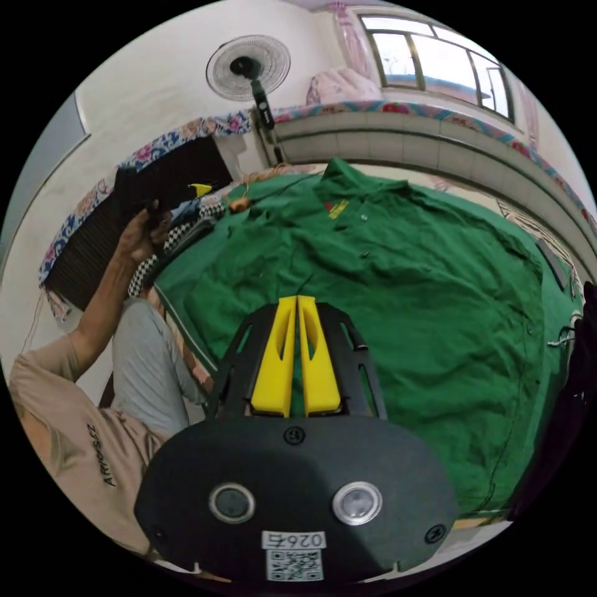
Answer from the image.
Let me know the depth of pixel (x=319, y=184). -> 60.5 centimeters
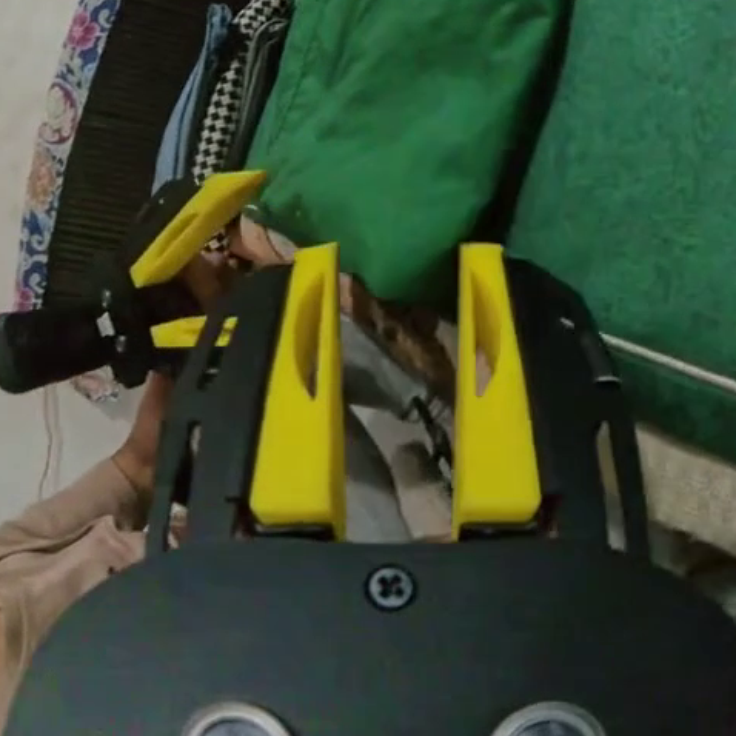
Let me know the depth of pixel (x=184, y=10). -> 115.1 centimeters
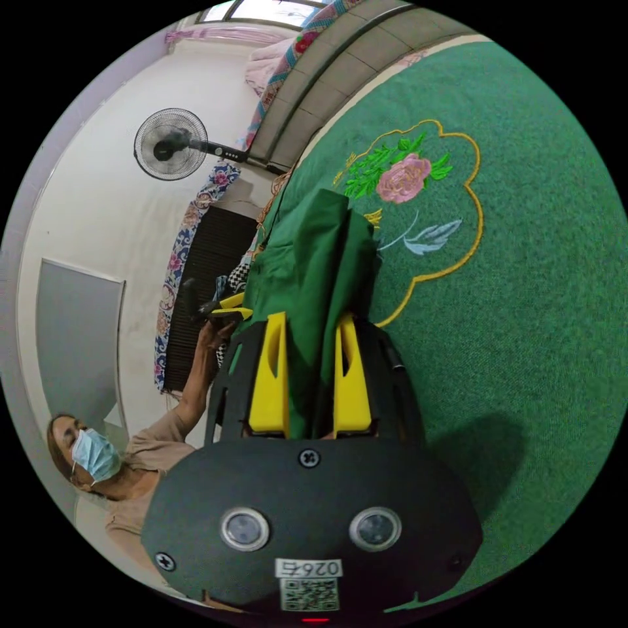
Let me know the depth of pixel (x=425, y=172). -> 13.5 centimeters
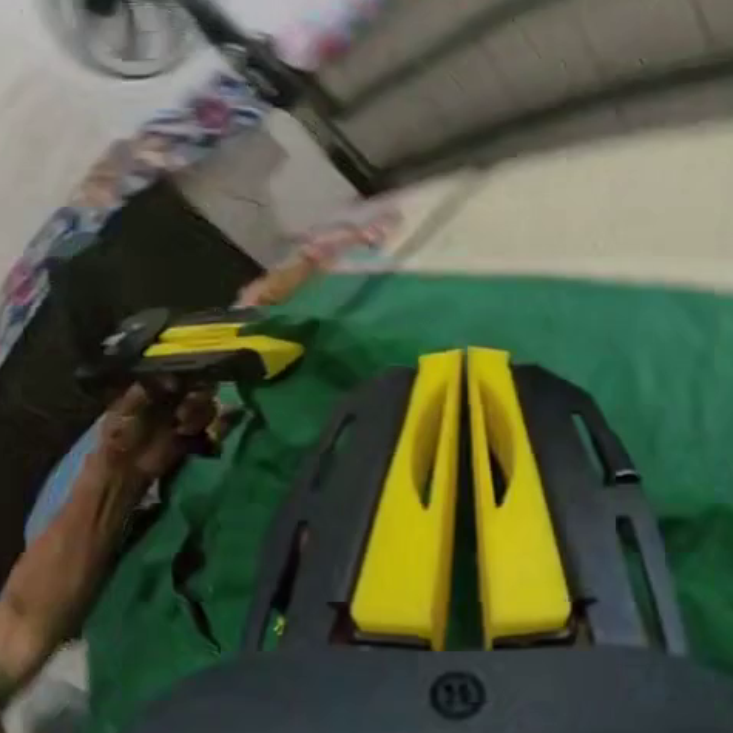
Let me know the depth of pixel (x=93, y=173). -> 127.1 centimeters
